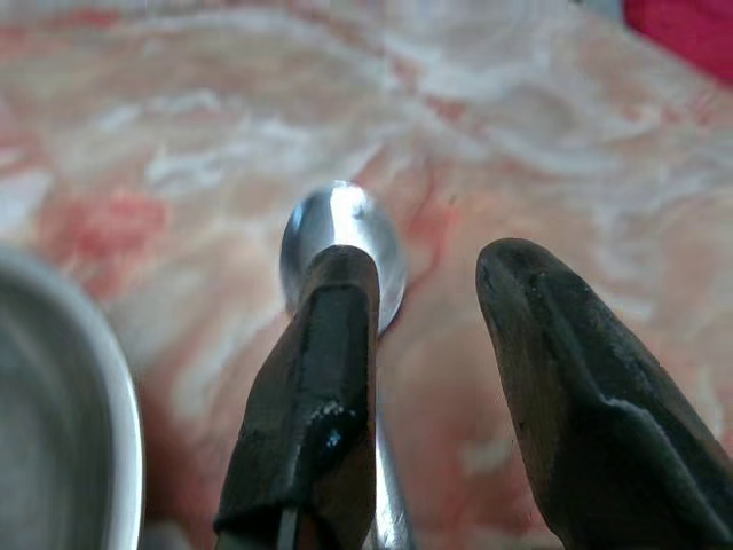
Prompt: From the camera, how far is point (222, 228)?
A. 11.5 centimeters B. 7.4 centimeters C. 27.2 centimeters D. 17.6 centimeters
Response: D. 17.6 centimeters

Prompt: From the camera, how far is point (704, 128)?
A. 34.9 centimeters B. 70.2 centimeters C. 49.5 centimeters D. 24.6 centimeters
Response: D. 24.6 centimeters

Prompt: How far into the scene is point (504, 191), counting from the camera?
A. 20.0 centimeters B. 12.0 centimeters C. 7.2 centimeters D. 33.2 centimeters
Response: A. 20.0 centimeters

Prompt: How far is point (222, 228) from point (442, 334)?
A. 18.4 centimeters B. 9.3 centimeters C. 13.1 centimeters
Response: B. 9.3 centimeters

